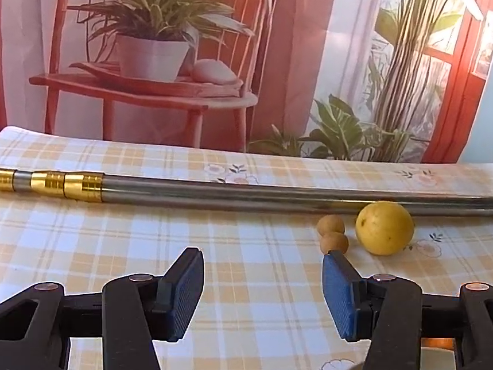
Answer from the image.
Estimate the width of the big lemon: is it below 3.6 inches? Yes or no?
Yes
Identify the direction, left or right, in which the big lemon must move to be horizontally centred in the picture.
left
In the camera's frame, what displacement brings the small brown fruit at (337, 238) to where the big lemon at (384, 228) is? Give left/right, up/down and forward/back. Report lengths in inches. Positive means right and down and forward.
+1.8, -0.4, -0.2
